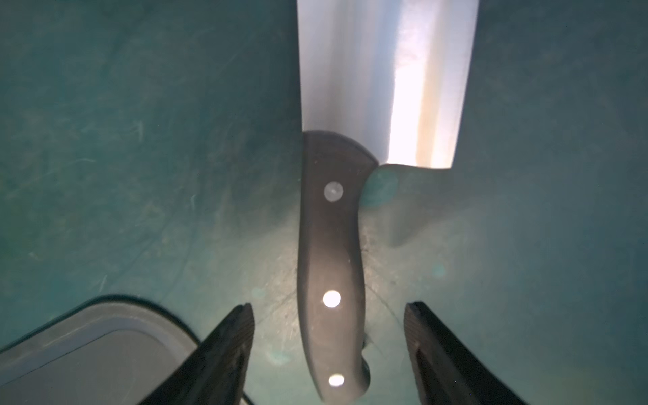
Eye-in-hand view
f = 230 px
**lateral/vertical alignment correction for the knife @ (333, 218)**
0.001 m to the left and 0.043 m up to line up with the knife @ (333, 218).

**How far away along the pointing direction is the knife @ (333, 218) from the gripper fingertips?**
I'd say 0.012 m.

